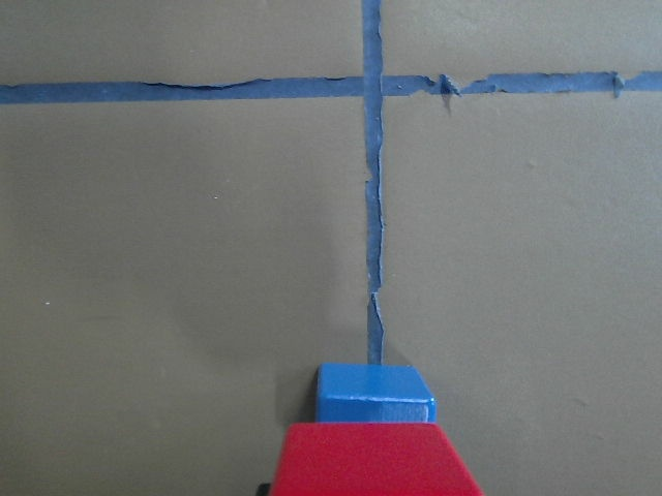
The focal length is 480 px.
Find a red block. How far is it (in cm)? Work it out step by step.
Location: (327, 459)
Edges: (280, 459), (460, 459)
Apparent span = 460 − 280 = 180 px
Real span ≈ 5.0 cm
Depth = focal length × real span / apparent span = 480 × 5.0 / 180 = 13.3 cm
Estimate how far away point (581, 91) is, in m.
0.24
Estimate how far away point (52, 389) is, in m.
0.25
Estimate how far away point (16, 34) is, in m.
0.24
